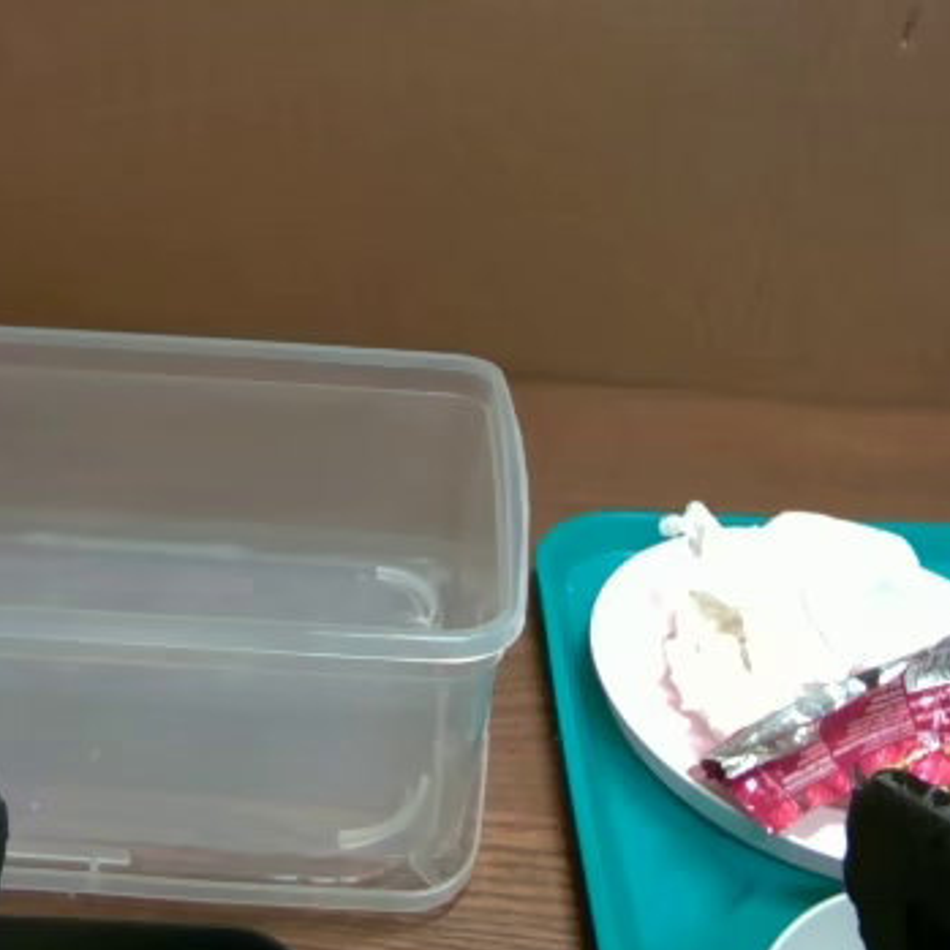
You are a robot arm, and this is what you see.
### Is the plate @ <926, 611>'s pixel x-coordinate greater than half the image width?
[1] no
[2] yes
2

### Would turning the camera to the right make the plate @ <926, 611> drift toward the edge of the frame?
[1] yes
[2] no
2

